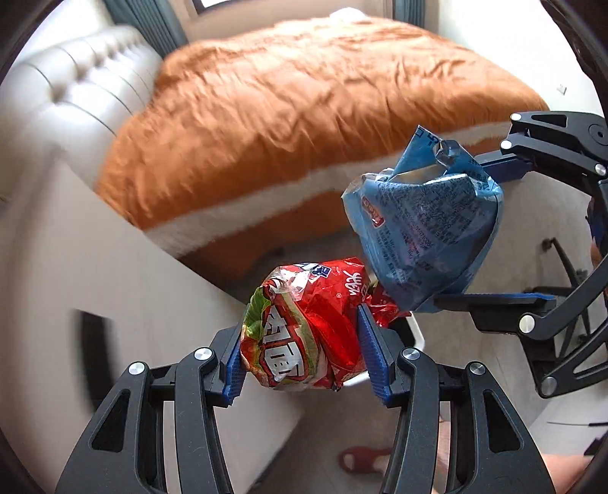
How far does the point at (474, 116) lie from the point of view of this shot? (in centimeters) 46.4 centimeters
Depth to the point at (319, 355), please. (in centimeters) 9.2 centimeters
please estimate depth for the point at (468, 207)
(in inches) 2.9 inches
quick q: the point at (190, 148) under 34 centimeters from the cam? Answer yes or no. no
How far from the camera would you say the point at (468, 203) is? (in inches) 2.9 inches
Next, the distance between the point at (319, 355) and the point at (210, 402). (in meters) 0.049 meters
